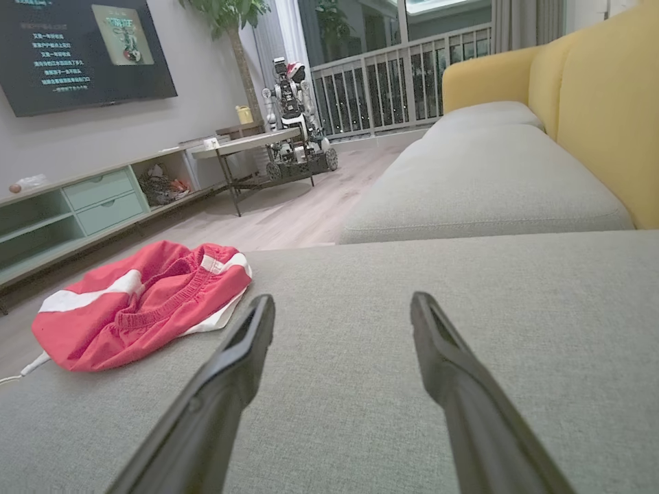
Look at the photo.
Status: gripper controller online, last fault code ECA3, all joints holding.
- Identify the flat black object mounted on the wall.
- It is a television screen.
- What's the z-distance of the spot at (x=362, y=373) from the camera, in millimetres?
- 273 mm
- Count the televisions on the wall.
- One
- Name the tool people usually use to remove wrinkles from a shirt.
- An iron
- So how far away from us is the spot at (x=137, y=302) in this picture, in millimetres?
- 429 mm
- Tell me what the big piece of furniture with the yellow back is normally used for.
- Sitting or lounging
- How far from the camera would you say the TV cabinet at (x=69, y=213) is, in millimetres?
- 1965 mm
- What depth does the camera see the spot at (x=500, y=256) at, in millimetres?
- 399 mm
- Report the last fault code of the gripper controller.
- ECA3
